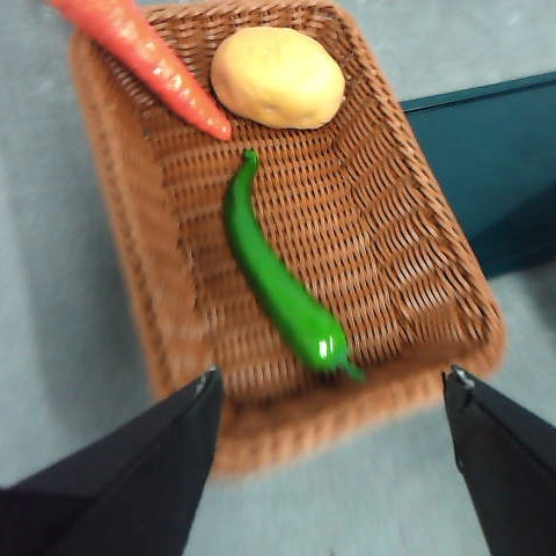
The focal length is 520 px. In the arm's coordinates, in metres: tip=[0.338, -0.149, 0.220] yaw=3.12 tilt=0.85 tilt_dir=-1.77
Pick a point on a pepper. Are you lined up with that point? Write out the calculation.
Pepper: pixel (282, 290)
Spot straight below the gripper: (279, 463)
Gap right in the image ≈ -0.001 m
Gap up in the image ≈ 0.098 m
Image right, in the arm's axes = (cos(yaw), sin(yaw)) = (cos(3.12), sin(3.12)) = (-1.000, 0.022)
Image up, in the arm's axes = (-sin(yaw), cos(yaw)) = (-0.022, -1.000)
Move = gap right · image right + gap up · image up = -0.001 · (-1.000, 0.022) + 0.098 · (-0.022, -1.000) = (-0.001, -0.098) m
Target = tip + move = (0.338, -0.149) + (-0.001, -0.098) = (0.337, -0.247) m
Length of the move = √((-0.001)² + (-0.098)²) = 0.098 m
Lined up (within 0.02 m)? 0.098 ≥ 0.02, so no
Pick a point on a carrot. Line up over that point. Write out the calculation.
Carrot: pixel (141, 52)
Spot straight below the gripper: (279, 463)
Gap right in the image ≈ -0.096 m
Gap up in the image ≈ 0.231 m
Image right, in the arm's axes = (cos(yaw), sin(yaw)) = (cos(3.12), sin(3.12)) = (-1.000, 0.022)
Image up, in the arm's axes = (-sin(yaw), cos(yaw)) = (-0.022, -1.000)
Move = gap right · image right + gap up · image up = -0.096 · (-1.000, 0.022) + 0.231 · (-0.022, -1.000) = (0.091, -0.233) m
Target = tip + move = (0.338, -0.149) + (0.091, -0.233) = (0.429, -0.382) m
Length of the move = √(0.091² + (-0.233)²) = 0.250 m
Lined up before moving (within 0.02 m)? 0.250 ≥ 0.02, so no
